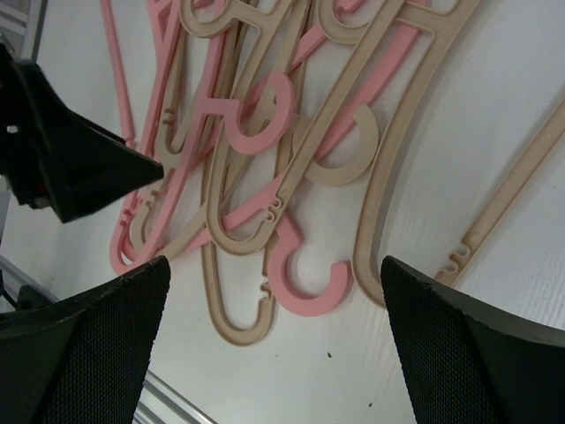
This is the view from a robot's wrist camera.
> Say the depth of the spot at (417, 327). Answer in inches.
4.4 inches.
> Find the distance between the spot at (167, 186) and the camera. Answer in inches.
16.2 inches.
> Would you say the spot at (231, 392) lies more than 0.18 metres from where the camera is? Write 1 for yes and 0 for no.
1
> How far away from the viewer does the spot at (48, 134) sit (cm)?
20.9 centimetres.
